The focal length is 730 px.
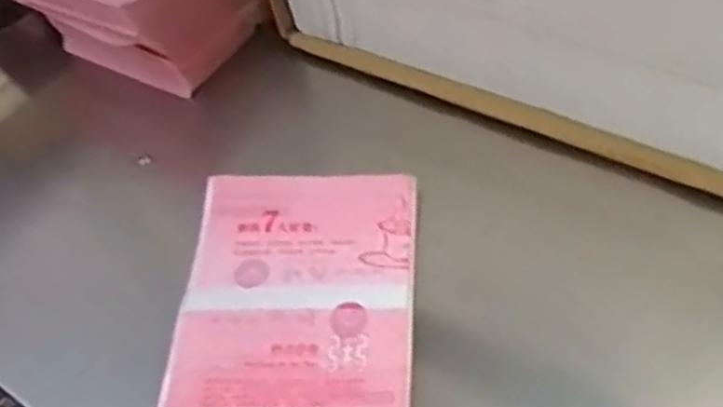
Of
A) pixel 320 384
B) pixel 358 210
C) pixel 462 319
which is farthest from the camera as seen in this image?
pixel 462 319

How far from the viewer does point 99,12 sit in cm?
47.0

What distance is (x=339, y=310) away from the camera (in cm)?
39.6

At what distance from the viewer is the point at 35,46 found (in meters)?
0.595

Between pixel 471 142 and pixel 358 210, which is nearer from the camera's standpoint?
pixel 358 210

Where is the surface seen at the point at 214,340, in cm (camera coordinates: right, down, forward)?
(-7.5, 7.1, 39.7)

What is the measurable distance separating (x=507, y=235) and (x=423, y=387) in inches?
11.82

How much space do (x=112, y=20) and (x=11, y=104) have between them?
0.156 metres

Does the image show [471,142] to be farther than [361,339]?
Yes

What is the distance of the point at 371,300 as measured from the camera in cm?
39.9

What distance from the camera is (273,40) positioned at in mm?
614

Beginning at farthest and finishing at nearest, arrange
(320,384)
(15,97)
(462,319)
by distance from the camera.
(462,319) → (15,97) → (320,384)

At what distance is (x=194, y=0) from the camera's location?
0.510m

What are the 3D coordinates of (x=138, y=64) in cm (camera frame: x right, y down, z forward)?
(-15.3, -9.7, 52.6)

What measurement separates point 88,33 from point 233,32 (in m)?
0.097

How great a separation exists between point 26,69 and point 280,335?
0.380m

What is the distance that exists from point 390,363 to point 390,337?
0.046 ft

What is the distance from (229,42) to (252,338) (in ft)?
0.803

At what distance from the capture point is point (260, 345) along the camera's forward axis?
0.391 metres

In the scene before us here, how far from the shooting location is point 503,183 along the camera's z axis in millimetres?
615

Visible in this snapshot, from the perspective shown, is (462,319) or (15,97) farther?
(462,319)

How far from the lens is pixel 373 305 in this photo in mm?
396

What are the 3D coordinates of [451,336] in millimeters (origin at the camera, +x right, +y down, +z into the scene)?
(97, 142, 779)
